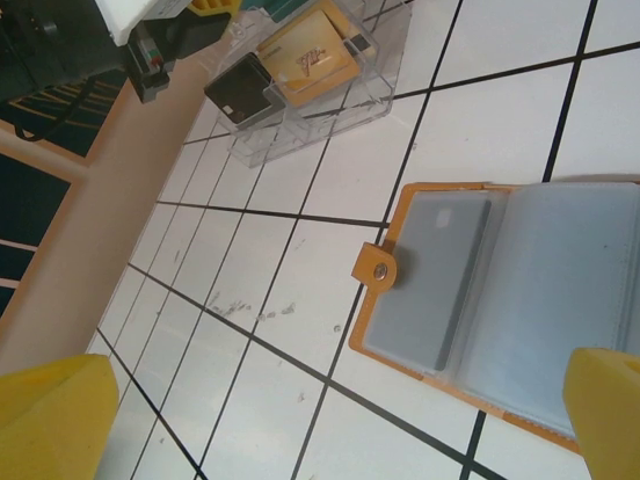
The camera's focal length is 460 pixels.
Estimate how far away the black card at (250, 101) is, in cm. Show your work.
Physical size ≈ 5.5 cm
Edge pixels: (227, 69), (264, 119)
Size in the image = √((264 − 227)² + (119 − 69)²) = 62 px
Distance from the camera = focal length × physical size / size in the image = 460 × 5.5 / 62 = 40.8 cm
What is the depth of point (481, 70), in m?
0.282
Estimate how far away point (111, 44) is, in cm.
28.1
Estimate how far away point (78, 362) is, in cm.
8.4
